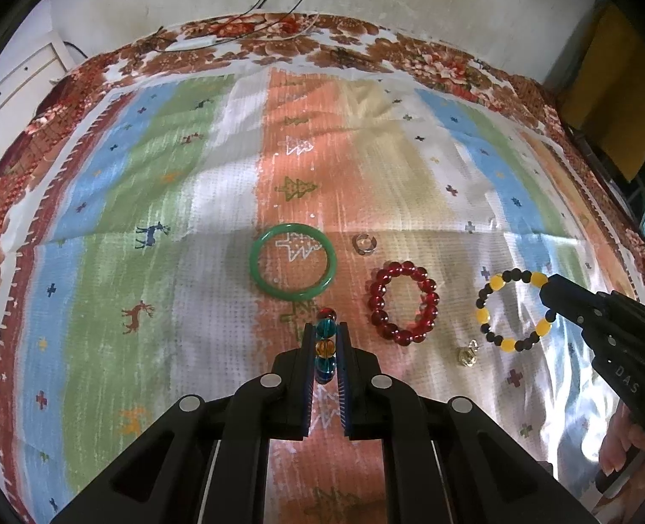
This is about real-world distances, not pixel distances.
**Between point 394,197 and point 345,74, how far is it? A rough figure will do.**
About 36 centimetres apart.

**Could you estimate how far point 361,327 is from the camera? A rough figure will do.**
It's about 20 centimetres away.

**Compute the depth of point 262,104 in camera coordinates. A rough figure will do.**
33 centimetres, roughly.

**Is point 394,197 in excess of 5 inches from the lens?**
yes

